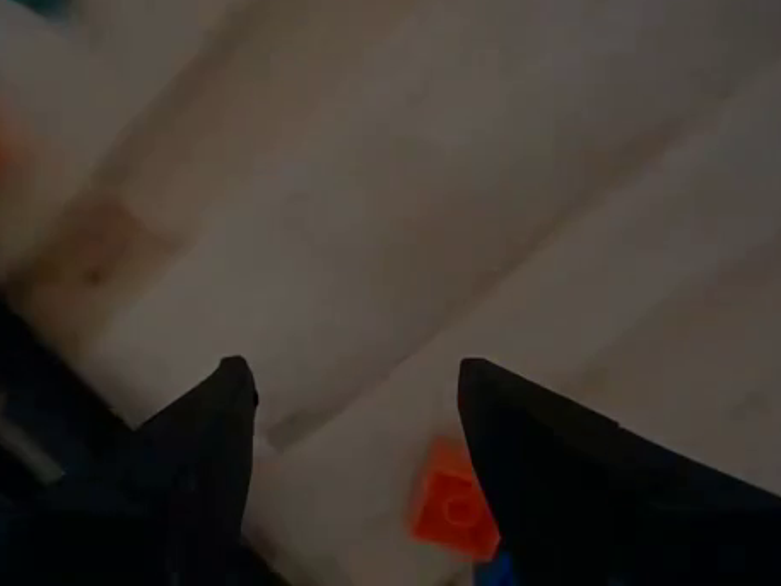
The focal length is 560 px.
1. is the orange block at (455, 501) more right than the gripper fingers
yep
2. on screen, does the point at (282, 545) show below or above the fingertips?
below
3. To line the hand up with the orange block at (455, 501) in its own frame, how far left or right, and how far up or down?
right 4.4 centimetres, then down 9.4 centimetres
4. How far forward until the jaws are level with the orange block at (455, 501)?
7.2 centimetres
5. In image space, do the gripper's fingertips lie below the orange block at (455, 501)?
nope
